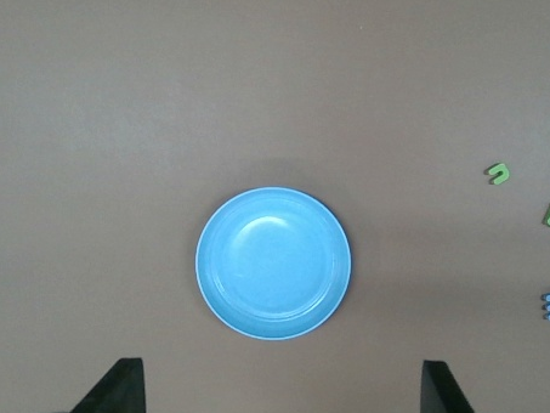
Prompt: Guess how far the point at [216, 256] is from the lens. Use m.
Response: 0.626 meters

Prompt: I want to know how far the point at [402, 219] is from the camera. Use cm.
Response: 61.9 centimeters

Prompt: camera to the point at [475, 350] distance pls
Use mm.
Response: 626 millimeters

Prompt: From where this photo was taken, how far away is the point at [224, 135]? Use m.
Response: 0.624 meters

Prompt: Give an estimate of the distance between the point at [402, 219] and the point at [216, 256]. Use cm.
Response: 25.1 centimeters

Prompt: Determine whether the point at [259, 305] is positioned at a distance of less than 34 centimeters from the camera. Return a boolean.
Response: false

